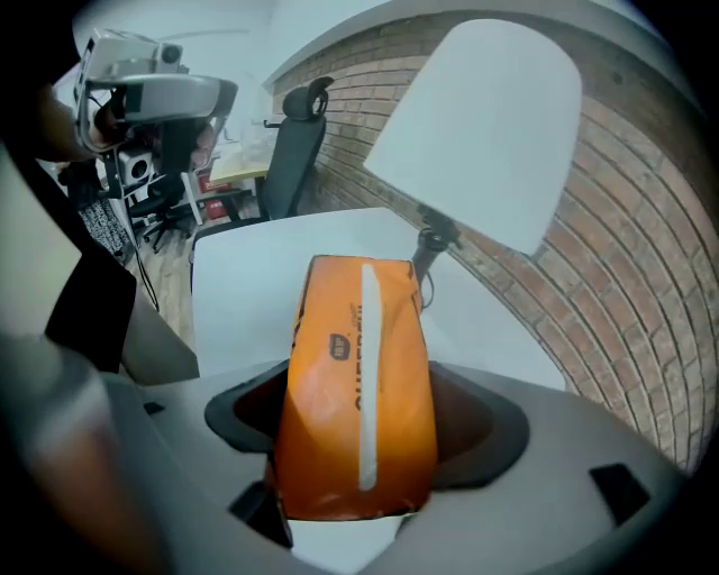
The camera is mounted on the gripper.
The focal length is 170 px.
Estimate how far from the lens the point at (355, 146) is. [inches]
24.3 inches

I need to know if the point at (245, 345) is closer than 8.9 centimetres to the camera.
no

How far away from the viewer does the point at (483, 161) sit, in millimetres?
79 millimetres

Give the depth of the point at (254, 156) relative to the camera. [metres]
0.895 metres

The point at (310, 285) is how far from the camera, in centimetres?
10.0 centimetres

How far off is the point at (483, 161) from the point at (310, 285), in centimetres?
13.4 centimetres

